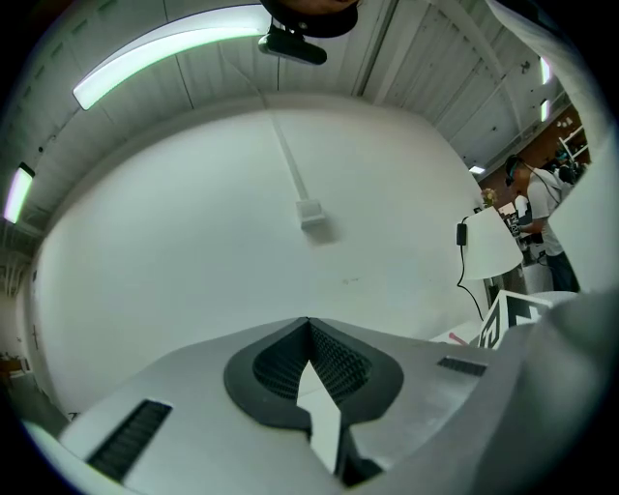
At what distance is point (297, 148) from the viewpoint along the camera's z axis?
58.6cm

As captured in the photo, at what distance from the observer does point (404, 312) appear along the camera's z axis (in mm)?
446

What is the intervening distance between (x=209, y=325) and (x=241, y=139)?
0.793 meters

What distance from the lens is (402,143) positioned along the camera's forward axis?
727mm

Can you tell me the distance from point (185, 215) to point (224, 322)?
0.416 m

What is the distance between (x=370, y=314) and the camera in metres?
0.436

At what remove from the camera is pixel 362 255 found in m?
0.485

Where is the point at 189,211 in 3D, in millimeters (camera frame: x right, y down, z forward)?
(-458, -130, 454)

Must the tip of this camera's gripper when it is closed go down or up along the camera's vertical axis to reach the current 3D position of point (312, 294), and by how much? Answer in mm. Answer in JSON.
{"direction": "down", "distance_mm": 98}

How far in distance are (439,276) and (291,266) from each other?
618mm

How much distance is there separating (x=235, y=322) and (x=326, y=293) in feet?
0.962

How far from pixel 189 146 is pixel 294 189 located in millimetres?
652

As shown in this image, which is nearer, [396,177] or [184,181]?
[184,181]

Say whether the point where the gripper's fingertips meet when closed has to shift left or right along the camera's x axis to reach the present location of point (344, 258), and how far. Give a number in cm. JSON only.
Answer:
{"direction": "right", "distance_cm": 10.8}

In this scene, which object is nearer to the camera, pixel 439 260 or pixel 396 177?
pixel 439 260

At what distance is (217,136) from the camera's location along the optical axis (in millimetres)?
576

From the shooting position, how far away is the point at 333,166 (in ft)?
1.895

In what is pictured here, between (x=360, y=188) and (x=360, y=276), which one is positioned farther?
(x=360, y=188)

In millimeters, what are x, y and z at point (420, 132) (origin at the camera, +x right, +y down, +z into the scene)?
(873, -893, 816)

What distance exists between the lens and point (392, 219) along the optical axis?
54.0 centimetres

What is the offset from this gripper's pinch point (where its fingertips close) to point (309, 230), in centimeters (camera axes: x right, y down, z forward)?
(-0.8, -10.4, 37.9)

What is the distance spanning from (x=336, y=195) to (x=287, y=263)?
312mm

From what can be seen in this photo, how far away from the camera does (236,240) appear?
45.0cm

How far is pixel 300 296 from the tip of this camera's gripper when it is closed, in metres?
0.337

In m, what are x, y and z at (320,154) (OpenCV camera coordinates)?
(0.048, -0.410, 0.591)
